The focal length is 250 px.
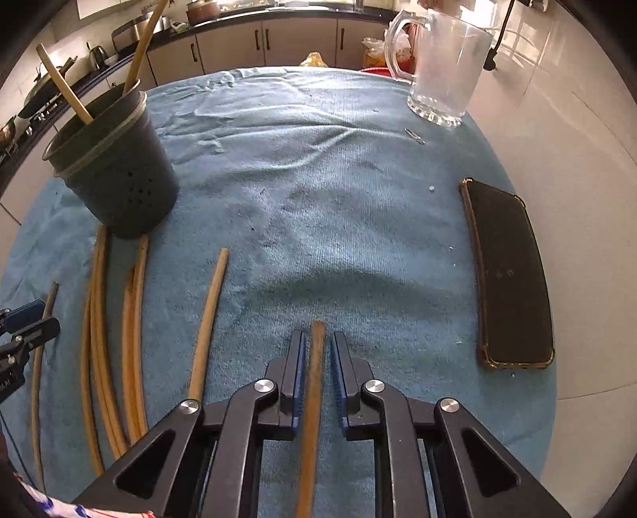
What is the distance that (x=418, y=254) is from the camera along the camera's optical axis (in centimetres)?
15.3

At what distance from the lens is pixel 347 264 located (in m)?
0.148

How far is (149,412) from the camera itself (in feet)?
0.346

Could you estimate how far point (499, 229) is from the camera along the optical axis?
155 millimetres

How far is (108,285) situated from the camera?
137 millimetres

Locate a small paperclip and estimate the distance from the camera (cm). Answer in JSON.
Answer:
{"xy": [415, 136], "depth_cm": 21.2}

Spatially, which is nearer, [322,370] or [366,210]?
[322,370]

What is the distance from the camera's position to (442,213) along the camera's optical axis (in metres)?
0.169

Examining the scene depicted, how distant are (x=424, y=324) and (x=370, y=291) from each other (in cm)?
3.9

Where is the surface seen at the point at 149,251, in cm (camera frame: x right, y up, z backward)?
(-12.2, 1.8, -15.0)

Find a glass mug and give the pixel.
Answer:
(445, 64)

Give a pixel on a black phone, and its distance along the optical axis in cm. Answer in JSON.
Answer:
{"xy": [509, 274], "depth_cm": 13.9}

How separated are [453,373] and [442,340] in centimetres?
2.2

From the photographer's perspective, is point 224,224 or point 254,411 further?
point 224,224

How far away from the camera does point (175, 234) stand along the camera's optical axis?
0.511ft

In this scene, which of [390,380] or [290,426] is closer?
[290,426]

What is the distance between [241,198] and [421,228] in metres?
0.132

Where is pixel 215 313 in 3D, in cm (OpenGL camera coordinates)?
(-5.7, -2.2, -13.3)

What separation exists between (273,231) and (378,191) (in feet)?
0.279

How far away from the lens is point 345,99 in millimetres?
242
